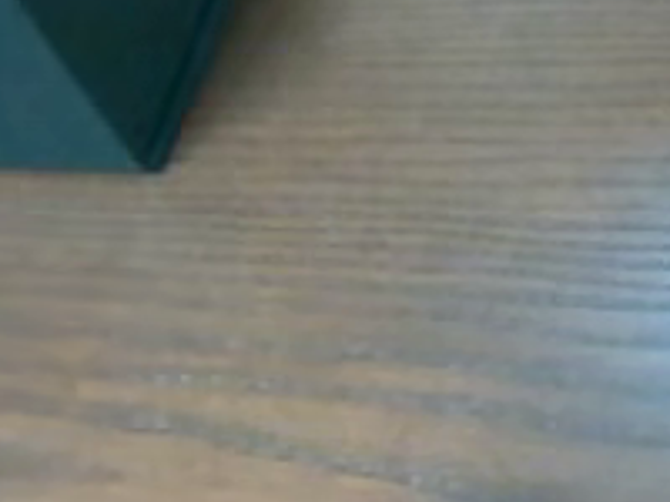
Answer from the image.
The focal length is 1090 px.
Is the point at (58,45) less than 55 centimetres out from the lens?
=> yes
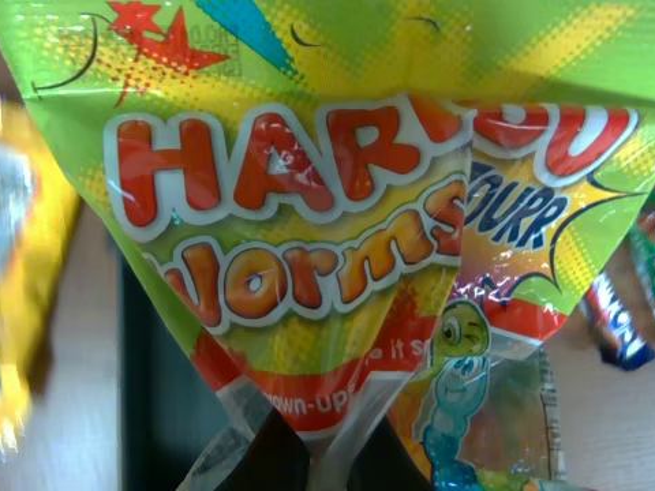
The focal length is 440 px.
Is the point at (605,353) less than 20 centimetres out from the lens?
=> no
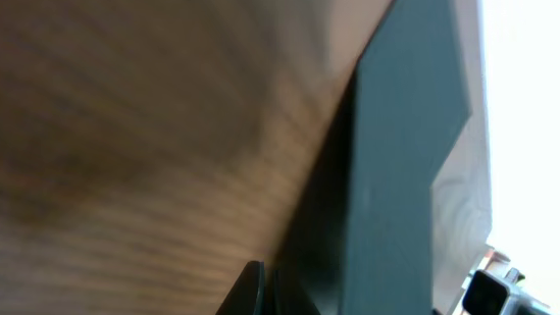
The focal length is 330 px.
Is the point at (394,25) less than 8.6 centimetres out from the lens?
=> no
